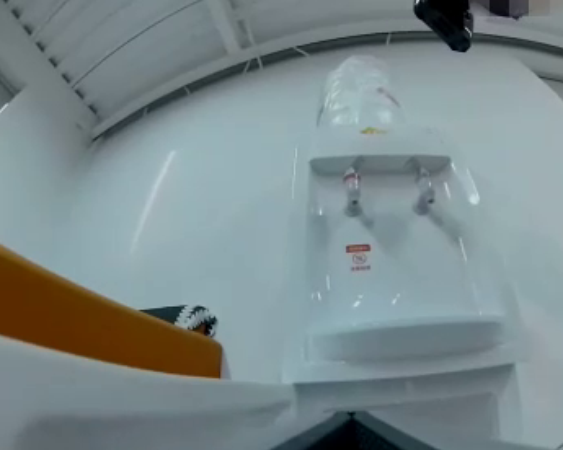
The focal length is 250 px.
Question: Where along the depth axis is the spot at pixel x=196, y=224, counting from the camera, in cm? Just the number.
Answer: 111.6

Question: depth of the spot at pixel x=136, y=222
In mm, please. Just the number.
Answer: 1336

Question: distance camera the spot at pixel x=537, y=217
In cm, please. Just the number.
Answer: 57.0

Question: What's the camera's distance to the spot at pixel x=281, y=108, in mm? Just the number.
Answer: 1475

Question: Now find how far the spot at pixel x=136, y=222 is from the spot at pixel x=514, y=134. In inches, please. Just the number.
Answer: 76.1

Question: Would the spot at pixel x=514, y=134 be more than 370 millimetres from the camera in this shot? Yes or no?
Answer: yes

